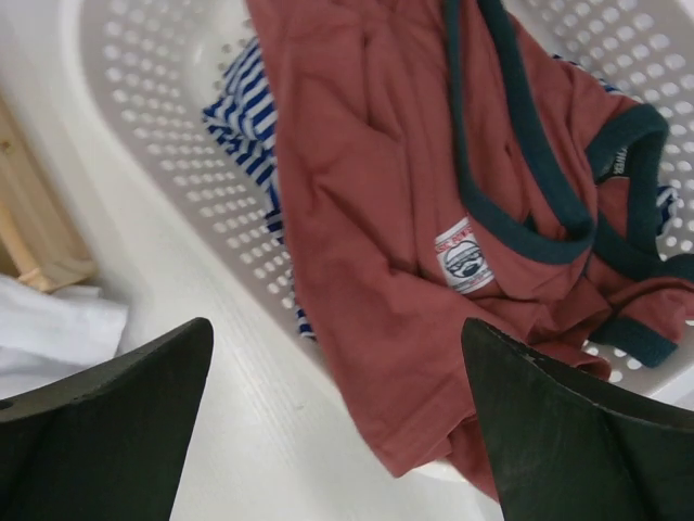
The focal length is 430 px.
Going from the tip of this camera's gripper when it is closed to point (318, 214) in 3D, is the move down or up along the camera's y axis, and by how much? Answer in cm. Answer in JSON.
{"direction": "up", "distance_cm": 4.7}

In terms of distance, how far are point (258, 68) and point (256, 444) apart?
0.28 meters

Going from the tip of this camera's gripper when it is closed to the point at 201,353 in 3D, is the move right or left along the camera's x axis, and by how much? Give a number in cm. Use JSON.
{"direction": "left", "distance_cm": 4.3}

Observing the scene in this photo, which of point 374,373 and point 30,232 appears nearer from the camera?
point 374,373

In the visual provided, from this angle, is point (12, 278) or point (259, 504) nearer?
point (12, 278)

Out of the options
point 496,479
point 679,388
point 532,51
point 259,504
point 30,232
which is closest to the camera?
point 496,479

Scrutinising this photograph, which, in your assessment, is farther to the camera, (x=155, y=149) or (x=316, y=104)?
(x=155, y=149)

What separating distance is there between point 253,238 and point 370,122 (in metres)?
0.10

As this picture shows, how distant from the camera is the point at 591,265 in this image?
24.5 cm

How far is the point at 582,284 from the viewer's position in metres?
0.24

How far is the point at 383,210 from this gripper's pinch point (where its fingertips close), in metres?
0.09

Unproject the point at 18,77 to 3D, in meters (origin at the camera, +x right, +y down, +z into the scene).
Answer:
(-0.247, -0.140, 0.316)

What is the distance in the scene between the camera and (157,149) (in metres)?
0.24

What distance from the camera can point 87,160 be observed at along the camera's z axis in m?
0.32

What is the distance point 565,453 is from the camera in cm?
8.0

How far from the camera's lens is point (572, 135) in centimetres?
22.5

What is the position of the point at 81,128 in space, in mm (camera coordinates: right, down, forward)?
(-199, -102, 316)

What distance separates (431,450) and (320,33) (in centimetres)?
21.9

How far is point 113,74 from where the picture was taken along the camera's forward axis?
0.24 m

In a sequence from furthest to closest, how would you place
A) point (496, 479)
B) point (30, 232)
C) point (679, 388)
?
point (30, 232)
point (679, 388)
point (496, 479)

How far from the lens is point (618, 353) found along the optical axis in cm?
22.4

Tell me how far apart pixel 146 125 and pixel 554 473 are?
25.9 centimetres

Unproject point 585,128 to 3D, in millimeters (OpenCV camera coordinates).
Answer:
(127, -72, 224)

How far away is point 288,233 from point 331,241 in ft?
0.08

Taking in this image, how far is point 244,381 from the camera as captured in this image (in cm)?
33.7

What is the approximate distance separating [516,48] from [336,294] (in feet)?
0.53

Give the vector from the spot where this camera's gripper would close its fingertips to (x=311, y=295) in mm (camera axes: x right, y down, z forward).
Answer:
(-15, -3, 80)
